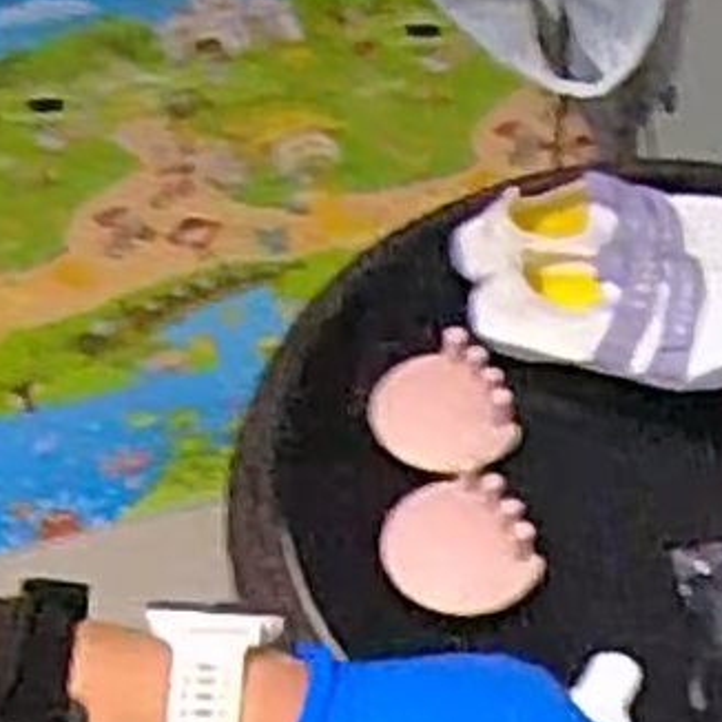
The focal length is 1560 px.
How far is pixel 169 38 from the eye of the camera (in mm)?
2151

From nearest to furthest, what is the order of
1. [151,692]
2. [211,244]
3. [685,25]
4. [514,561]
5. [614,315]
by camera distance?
1. [151,692]
2. [514,561]
3. [614,315]
4. [685,25]
5. [211,244]

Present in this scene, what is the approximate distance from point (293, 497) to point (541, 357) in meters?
0.20

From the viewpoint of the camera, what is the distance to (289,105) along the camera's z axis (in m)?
2.03

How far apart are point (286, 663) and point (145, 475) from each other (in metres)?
1.25

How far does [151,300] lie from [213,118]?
29.8 centimetres

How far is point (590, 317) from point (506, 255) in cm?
8.5

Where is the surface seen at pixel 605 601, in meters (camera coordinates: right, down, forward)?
(0.151, 0.149, 0.956)

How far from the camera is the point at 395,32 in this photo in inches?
83.57

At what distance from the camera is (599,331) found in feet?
3.51

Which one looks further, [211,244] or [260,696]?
[211,244]

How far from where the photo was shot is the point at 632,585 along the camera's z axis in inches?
37.91

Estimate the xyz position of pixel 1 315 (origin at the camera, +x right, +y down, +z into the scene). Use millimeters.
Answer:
(-414, -53, 1862)

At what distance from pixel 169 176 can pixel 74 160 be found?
0.12 meters

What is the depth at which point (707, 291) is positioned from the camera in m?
1.10

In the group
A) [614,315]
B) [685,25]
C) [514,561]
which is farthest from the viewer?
[685,25]

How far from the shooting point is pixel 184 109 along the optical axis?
2.07m

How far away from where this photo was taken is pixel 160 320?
183.9 cm

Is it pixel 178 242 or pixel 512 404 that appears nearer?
pixel 512 404

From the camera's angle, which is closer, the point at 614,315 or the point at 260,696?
the point at 260,696

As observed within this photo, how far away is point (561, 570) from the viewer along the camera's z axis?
3.180 ft

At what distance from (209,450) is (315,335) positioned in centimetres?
61.5

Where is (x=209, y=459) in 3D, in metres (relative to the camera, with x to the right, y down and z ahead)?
(-0.160, 0.105, 1.692)
